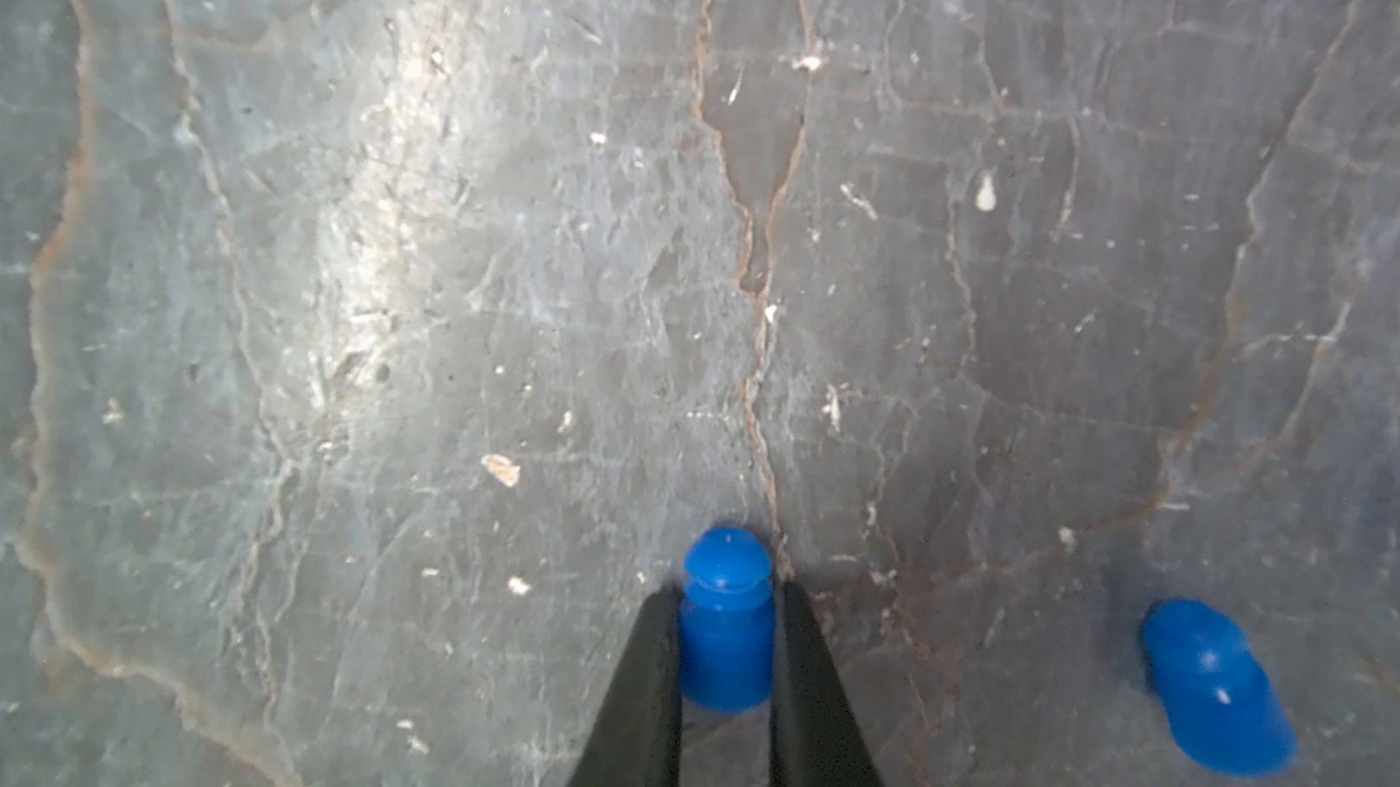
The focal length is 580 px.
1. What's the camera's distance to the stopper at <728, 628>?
Close to 3 inches.
